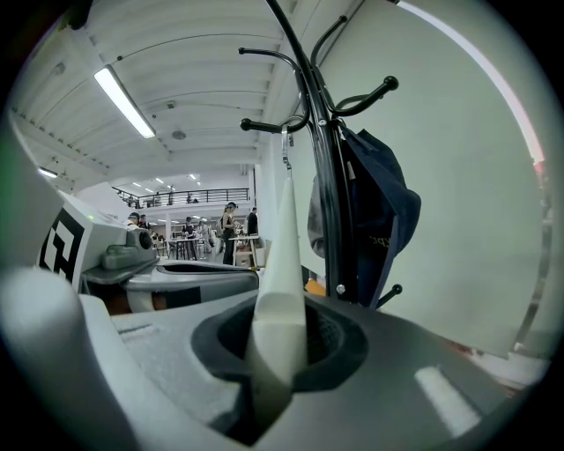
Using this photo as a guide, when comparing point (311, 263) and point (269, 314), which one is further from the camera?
point (311, 263)

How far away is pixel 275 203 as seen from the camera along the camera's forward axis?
1.596 metres

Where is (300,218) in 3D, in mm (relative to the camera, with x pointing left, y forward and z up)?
(-195, 1467, 70)

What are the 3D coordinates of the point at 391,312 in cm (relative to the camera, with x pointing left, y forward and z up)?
(-49.7, 43.7, -40.2)

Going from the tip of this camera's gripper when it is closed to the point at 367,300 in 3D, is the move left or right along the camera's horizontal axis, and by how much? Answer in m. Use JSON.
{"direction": "right", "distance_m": 0.130}

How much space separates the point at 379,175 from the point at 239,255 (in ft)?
9.497

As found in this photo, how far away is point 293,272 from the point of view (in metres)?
0.083

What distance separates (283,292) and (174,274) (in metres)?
0.082

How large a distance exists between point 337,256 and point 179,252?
4534mm

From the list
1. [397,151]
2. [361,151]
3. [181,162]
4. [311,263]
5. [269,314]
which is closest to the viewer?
[269,314]

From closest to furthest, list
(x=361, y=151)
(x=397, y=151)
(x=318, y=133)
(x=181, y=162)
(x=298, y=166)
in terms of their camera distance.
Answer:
(x=361, y=151) < (x=318, y=133) < (x=397, y=151) < (x=298, y=166) < (x=181, y=162)

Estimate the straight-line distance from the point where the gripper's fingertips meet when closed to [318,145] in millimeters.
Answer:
199

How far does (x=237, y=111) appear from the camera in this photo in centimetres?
155.3

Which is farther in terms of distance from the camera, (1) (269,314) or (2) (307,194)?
(2) (307,194)

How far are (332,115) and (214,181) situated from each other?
4.332 meters

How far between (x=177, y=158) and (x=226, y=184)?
5.719 ft

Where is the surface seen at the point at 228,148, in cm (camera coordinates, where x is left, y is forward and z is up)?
(110.6, 240.9, 156.1)

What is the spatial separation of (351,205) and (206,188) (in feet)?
14.503

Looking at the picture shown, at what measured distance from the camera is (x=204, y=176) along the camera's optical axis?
3624 mm

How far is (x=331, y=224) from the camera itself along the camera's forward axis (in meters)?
0.178

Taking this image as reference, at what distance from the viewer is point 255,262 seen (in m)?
2.671

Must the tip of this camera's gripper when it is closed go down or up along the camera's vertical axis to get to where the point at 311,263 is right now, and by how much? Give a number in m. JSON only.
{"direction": "down", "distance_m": 0.333}

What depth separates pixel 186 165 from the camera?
2229mm

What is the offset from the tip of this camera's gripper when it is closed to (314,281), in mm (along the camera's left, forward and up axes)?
(-211, 701, -317)

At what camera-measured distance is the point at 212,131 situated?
1855 mm

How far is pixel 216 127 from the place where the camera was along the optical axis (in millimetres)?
1776

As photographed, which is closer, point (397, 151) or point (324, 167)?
point (324, 167)
